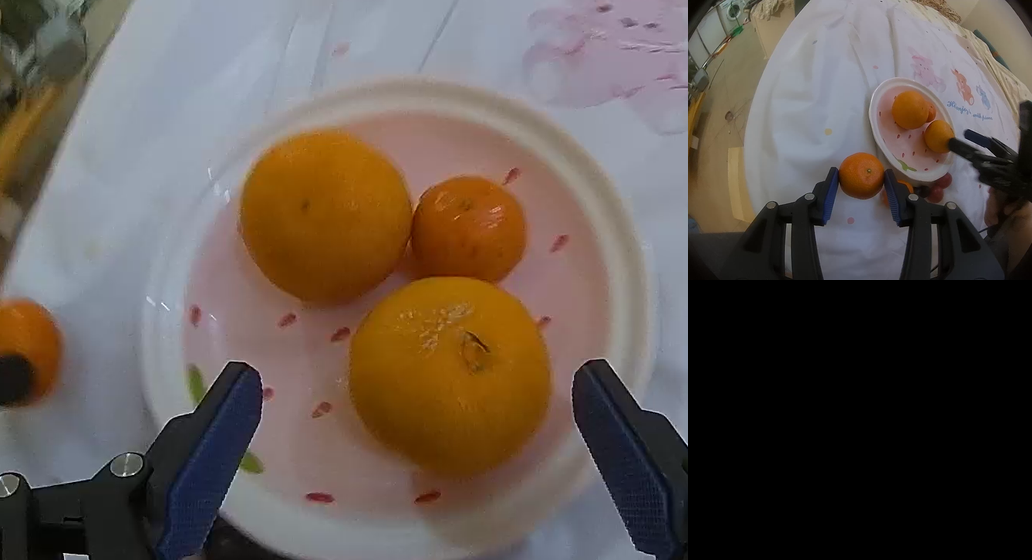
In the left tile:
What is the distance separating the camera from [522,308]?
129mm

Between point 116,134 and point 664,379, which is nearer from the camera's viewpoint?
point 664,379

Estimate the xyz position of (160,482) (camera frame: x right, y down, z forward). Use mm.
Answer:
(-34, 36, 76)

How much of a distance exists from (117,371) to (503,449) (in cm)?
16.8

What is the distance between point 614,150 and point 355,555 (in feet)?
0.608

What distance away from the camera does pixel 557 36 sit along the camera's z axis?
204mm

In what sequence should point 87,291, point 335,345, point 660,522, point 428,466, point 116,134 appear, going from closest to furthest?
point 660,522 → point 428,466 → point 335,345 → point 87,291 → point 116,134

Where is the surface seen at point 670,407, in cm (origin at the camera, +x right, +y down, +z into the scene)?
(10.9, 4.7, 13.1)

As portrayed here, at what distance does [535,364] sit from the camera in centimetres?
12.1

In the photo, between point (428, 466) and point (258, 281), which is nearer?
point (428, 466)

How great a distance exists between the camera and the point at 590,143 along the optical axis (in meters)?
0.178

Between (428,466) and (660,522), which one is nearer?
(660,522)

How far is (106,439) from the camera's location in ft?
0.633

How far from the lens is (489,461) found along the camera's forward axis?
0.418 ft

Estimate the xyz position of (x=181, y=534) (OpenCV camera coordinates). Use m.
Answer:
(-0.030, 0.045, 0.072)

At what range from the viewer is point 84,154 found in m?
0.256

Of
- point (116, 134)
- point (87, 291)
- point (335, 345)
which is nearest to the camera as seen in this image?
point (335, 345)

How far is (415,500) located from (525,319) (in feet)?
0.242

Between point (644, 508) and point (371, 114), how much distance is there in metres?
0.185

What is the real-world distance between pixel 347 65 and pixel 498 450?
0.201m

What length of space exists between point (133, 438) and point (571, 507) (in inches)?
6.95

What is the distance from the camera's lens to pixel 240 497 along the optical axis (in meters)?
0.153

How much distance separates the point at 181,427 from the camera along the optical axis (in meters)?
0.091
